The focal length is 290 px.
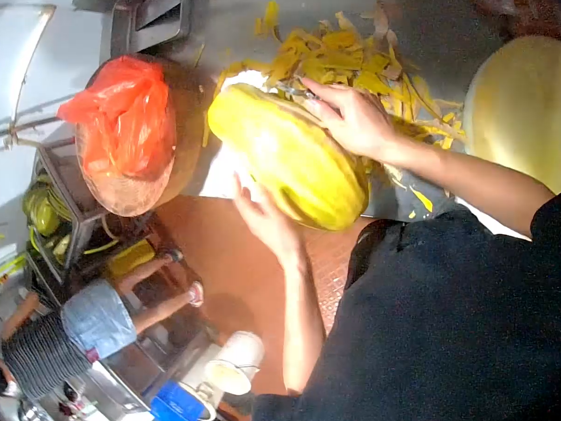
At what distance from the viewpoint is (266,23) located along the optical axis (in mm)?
515

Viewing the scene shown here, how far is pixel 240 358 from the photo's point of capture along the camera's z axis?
1.628 meters

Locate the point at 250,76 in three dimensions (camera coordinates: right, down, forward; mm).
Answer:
(-65, -285, 557)

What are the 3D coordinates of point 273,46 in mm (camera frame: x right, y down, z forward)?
(-17, -341, 523)

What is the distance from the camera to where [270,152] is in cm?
40.8

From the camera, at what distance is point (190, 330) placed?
204.9 centimetres

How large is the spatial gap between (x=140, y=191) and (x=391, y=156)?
0.547m

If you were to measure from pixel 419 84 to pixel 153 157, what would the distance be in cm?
55.3

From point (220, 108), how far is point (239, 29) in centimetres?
24.0

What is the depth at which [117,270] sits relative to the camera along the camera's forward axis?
1.797m

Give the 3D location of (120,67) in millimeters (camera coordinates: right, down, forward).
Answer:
(-324, -299, 464)

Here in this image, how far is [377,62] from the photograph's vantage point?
0.465 metres

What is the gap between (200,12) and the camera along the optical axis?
1.801 feet

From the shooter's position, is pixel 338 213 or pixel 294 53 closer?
pixel 338 213

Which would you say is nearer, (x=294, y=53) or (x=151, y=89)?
(x=151, y=89)

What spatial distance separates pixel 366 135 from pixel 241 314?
5.712 ft

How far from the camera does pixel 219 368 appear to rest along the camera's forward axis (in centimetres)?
164.7

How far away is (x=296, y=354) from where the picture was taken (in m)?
0.406

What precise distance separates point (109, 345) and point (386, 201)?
1394mm

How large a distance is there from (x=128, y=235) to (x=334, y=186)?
1775 mm
